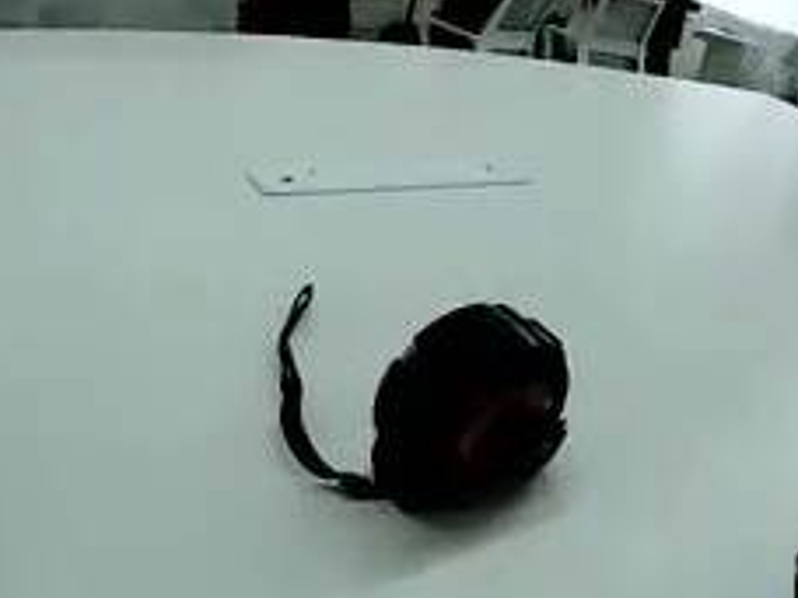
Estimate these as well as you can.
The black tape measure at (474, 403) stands 0.082 m high.
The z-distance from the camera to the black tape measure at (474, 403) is 0.287 m.
